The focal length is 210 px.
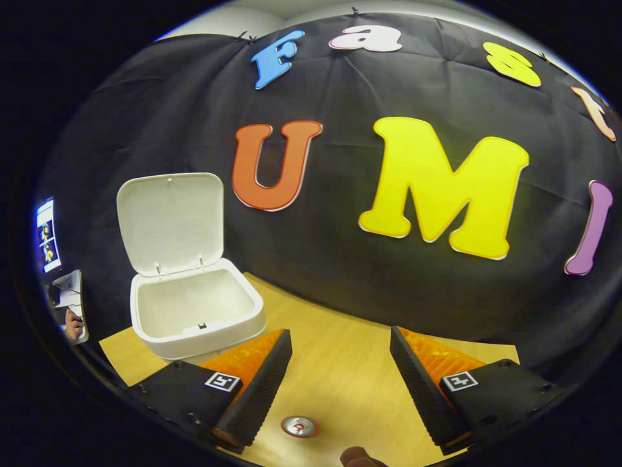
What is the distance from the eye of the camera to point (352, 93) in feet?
1.356

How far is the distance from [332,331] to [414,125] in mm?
644

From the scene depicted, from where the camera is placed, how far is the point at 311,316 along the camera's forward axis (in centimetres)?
59.3

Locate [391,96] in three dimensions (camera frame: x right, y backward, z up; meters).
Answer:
(0.176, -0.368, 0.384)

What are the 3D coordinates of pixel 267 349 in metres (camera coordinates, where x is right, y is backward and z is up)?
(-0.031, -0.110, -0.082)

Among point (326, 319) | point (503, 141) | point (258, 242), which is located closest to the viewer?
point (503, 141)

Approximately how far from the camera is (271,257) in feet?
2.121

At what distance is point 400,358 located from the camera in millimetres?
105

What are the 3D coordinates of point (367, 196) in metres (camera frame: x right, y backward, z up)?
(0.125, -0.447, 0.095)

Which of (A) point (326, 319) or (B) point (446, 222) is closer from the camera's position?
(B) point (446, 222)

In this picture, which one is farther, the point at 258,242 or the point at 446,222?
the point at 258,242

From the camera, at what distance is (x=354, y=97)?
414 mm

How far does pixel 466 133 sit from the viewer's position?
0.982 feet

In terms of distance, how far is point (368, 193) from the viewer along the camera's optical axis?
1.456ft

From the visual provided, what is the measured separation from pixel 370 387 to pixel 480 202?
0.529 m

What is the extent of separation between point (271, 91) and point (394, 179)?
0.542 metres

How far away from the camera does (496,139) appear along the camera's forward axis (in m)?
0.260

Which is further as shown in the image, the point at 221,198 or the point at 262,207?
the point at 262,207

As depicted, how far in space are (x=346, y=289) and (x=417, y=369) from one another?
0.481 meters

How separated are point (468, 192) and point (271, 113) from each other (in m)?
0.603

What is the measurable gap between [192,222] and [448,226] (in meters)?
0.500

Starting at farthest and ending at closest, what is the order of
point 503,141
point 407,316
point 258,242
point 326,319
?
point 258,242 → point 326,319 → point 407,316 → point 503,141

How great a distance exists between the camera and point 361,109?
41.3 cm
